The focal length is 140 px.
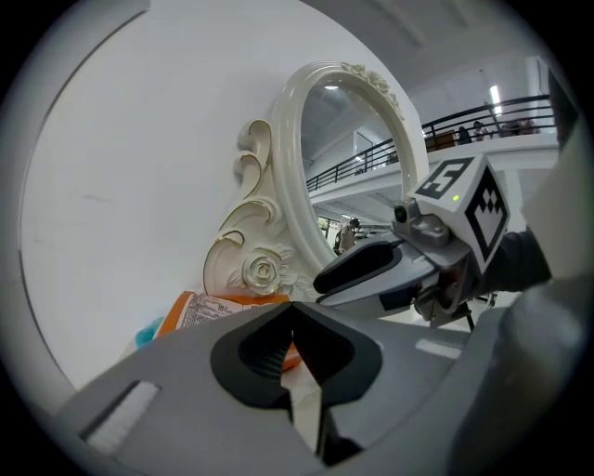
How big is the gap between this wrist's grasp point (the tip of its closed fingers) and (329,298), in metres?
0.024

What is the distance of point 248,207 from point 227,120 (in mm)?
146

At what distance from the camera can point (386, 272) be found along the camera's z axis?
100mm

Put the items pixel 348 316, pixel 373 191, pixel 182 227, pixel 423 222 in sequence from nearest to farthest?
pixel 348 316 → pixel 423 222 → pixel 182 227 → pixel 373 191

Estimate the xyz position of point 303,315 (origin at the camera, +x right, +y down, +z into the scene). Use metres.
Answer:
(0.007, 0.054, 0.088)

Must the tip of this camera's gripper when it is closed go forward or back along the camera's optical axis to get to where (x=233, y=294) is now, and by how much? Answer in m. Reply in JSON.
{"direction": "forward", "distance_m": 0.068}

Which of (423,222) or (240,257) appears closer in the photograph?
(423,222)

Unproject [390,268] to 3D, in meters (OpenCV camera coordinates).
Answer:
(0.081, 0.027, 0.102)

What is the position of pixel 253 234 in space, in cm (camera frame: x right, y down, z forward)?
(-5.7, -0.2, 20.1)

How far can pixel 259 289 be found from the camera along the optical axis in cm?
18.7

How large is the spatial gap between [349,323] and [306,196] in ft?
0.614

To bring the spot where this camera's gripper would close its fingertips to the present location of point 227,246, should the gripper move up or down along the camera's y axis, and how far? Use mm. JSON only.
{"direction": "up", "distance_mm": 39}

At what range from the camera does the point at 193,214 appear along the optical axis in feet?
0.548

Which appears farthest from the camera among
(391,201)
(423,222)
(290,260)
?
(391,201)

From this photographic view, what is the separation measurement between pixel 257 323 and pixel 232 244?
5.36 inches

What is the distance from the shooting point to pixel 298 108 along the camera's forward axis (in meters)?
0.198

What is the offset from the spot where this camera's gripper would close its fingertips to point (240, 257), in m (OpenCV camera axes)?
(-0.080, -0.023, 0.078)

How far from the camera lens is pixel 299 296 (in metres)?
0.239

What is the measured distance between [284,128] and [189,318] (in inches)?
11.05

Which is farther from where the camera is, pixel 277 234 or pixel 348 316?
pixel 277 234

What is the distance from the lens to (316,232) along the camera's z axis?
22.7 cm

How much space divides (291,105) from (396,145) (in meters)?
0.456

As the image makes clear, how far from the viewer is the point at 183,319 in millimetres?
105

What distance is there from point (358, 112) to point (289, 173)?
4.614 m

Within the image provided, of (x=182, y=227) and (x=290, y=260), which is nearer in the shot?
(x=182, y=227)

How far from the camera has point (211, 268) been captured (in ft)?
0.570

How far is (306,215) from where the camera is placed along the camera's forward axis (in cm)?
21.8
